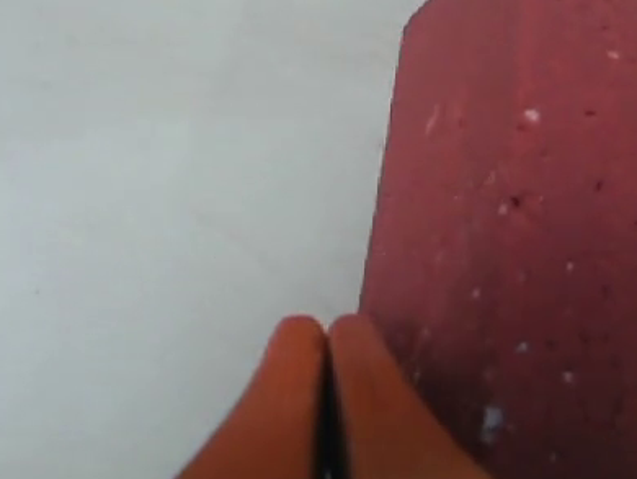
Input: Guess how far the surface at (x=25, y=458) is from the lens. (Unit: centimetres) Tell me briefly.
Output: 18.8 cm or so.
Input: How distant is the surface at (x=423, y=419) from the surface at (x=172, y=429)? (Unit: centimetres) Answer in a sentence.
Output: They're about 11.9 cm apart.
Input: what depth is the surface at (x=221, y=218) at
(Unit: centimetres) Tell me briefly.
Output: About 20.0 cm from the camera.
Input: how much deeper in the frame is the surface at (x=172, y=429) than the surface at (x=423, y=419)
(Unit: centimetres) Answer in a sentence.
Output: That's about 10.7 cm.
